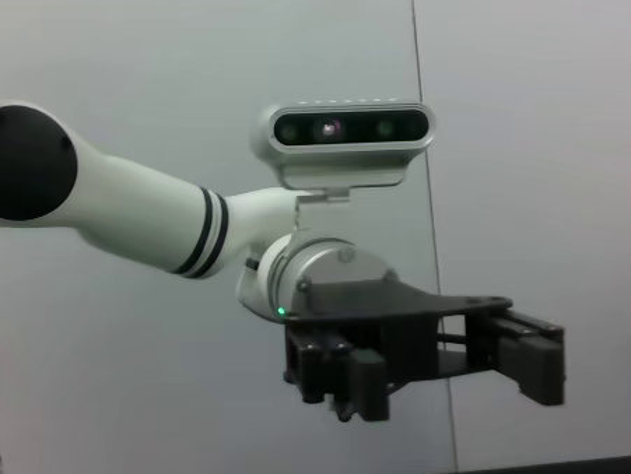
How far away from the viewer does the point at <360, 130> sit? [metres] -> About 0.442 metres
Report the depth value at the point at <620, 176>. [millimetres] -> About 741 millimetres
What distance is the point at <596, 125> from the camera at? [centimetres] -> About 73.8 centimetres
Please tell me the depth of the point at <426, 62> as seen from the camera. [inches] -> About 28.7 inches
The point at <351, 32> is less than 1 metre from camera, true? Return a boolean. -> True
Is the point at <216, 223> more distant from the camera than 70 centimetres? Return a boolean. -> False
